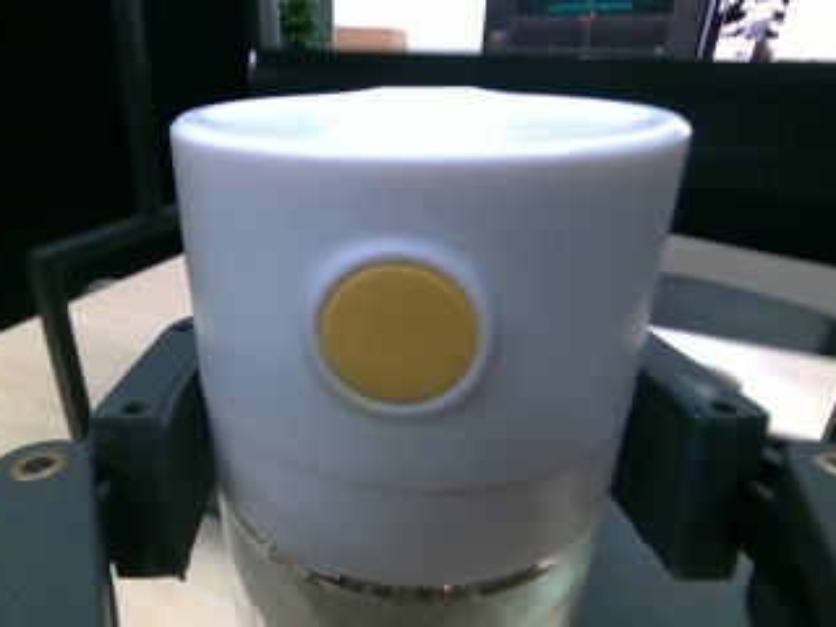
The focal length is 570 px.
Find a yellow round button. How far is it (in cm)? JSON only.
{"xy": [398, 333], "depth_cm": 5.7}
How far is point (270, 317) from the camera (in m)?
0.061
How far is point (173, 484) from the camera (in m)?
0.074
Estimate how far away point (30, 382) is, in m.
0.454
